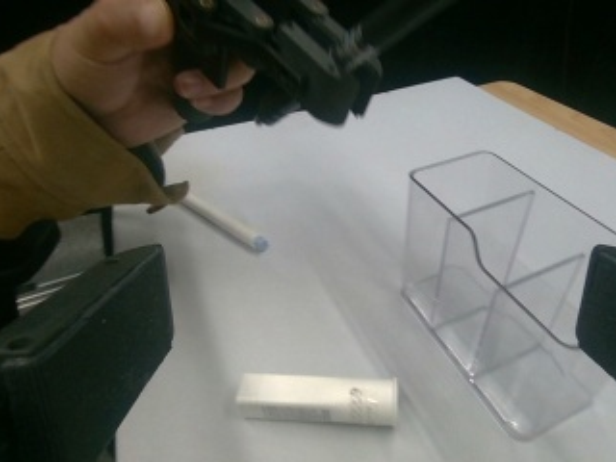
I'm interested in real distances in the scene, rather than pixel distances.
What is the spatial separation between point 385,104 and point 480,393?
0.422 meters

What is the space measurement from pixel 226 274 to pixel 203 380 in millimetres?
93

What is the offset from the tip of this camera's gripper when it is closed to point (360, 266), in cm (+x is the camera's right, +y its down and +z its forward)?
(2.8, 2.2, 22.0)

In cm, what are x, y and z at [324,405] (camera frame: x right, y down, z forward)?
(0.9, 9.4, 22.4)

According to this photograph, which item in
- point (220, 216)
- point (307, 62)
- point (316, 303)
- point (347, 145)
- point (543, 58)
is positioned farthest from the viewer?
point (543, 58)

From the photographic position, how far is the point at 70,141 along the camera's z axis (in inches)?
9.89

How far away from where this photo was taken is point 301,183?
42.9 centimetres

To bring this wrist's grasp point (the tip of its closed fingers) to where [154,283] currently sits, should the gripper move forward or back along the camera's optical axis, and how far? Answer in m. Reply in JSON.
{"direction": "back", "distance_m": 0.028}

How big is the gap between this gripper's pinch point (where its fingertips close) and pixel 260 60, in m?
0.103

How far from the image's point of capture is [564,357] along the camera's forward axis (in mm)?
168

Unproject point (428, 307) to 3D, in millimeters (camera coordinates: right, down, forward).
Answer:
(79, 50, 271)

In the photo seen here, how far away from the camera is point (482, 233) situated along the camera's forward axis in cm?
23.7

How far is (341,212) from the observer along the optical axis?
0.389 m

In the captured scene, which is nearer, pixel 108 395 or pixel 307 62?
pixel 108 395

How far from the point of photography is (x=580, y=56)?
1.364 m

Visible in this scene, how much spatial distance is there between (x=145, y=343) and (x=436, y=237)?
0.614 feet

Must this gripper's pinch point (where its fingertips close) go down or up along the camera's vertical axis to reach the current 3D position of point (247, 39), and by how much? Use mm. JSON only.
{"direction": "up", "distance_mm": 83}

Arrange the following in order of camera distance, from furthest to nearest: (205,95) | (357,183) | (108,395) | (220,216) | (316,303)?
(357,183)
(220,216)
(316,303)
(205,95)
(108,395)

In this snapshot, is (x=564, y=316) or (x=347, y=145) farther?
(x=347, y=145)

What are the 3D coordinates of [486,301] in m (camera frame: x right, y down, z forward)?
(0.090, 0.036, 0.207)

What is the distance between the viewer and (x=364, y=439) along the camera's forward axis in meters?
0.228

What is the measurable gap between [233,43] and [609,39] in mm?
1696

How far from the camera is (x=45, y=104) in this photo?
23.8 cm

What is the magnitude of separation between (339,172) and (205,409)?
0.890 ft

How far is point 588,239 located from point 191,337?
249 millimetres

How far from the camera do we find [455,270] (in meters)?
0.225

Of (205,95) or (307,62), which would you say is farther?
(205,95)
